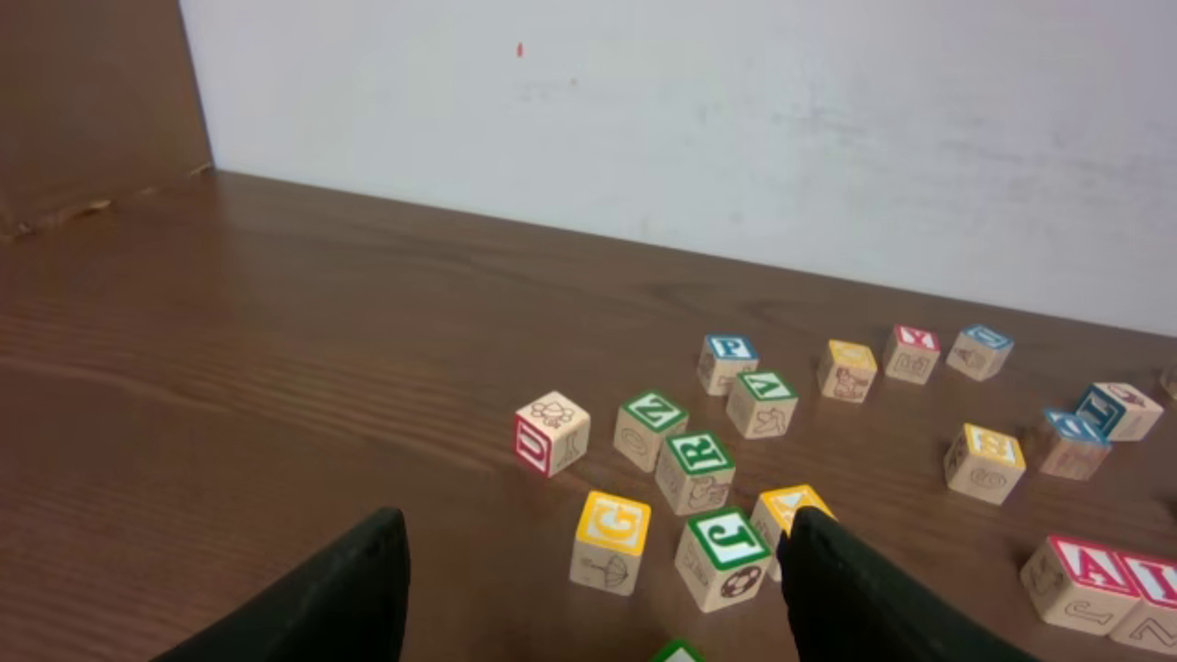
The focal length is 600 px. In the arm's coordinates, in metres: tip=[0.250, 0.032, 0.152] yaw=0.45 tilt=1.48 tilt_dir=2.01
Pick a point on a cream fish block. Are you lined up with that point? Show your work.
Cream fish block: pixel (1085, 596)
Going straight down, the gripper lands: below the image
Offset right in the image ≈ 0.245 m
Offset up in the image ≈ 0.104 m
Image right, in the arm's axes = (cos(yaw), sin(yaw)) = (cos(0.45), sin(0.45)) = (0.900, 0.435)
Image up, in the arm's axes = (-sin(yaw), cos(yaw)) = (-0.435, 0.900)
Move = offset right · image right + offset up · image up = 0.245 · (0.900, 0.435) + 0.104 · (-0.435, 0.900) = (0.175, 0.200) m
Target = tip + move = (0.250, 0.032) + (0.175, 0.200) = (0.425, 0.232) m
Length of the move = √(0.175² + 0.200²) = 0.266 m
Lined up (within 0.02 m)? 0.266 ≥ 0.02, so no
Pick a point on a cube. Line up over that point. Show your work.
Cube: pixel (651, 420)
Going straight down, the gripper lands: below the image
Offset right in the image ≈ 0.050 m
Offset up in the image ≈ 0.193 m
Image right, in the arm's axes = (cos(yaw), sin(yaw)) = (cos(0.45), sin(0.45)) = (0.900, 0.435)
Image up, in the arm's axes = (-sin(yaw), cos(yaw)) = (-0.435, 0.900)
Move = offset right · image right + offset up · image up = 0.050 · (0.900, 0.435) + 0.193 · (-0.435, 0.900) = (-0.039, 0.195) m
Target = tip + move = (0.250, 0.032) + (-0.039, 0.195) = (0.211, 0.227) m
Length of the move = √((-0.039)² + 0.195²) = 0.199 m
Lined up already (within 0.02 m)? 0.199 ≥ 0.02, so no
